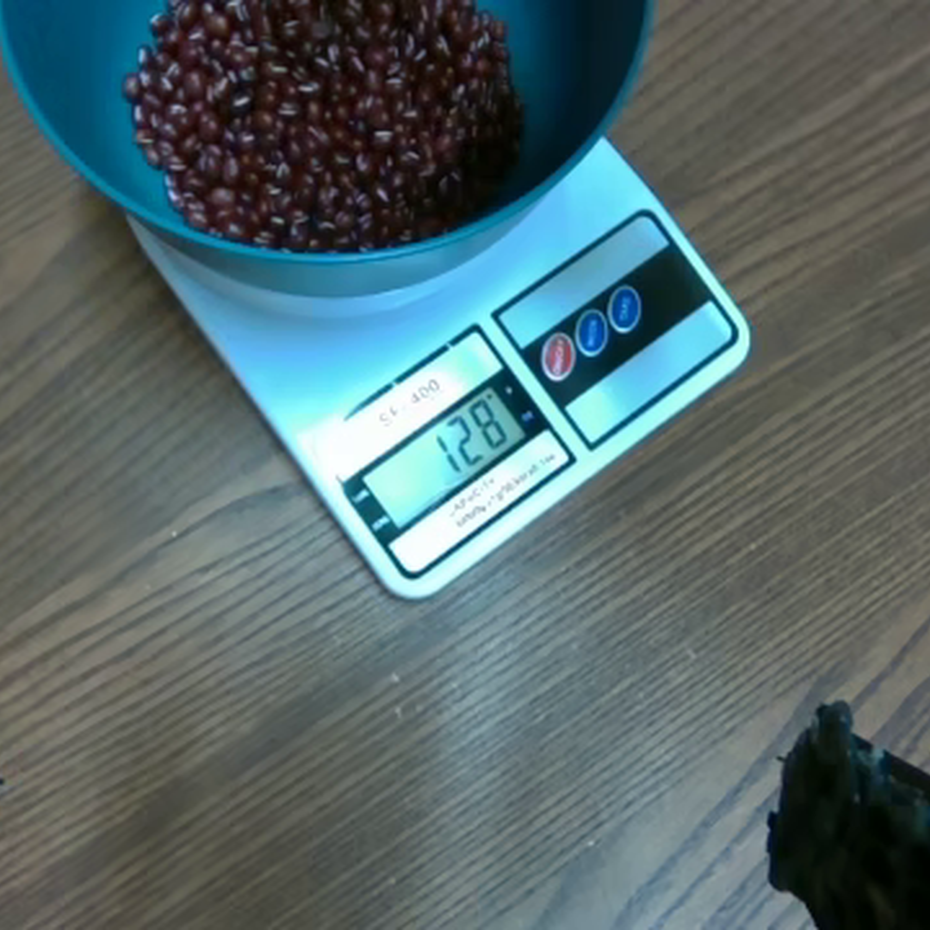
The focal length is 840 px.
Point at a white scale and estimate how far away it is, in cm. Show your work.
Position in the image: (455, 396)
Edge pixels: (270, 420), (623, 163)
Size in pixels = sqrt((623 - 270)^2 + (420 - 163)^2) = 437 px
True size: about 14.9 cm
Distance from the camera = focal length * true size / size in pixels = 840 * 14.9 / 437 = 28.6 cm
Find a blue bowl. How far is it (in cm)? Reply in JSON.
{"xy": [71, 40], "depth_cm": 23.4}
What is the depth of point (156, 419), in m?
0.289
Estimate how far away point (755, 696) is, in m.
0.275
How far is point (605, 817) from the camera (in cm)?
26.6
